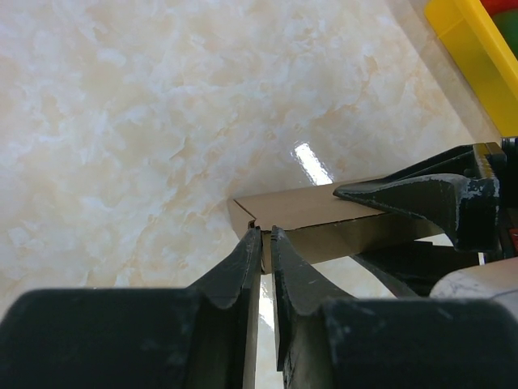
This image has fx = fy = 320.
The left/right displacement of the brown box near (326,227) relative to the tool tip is 3.2cm to the right.
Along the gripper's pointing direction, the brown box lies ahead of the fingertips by 1.4cm.
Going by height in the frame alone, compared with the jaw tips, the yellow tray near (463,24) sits higher.
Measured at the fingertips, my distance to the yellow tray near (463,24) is 31.2cm.
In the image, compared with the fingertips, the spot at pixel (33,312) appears lower.
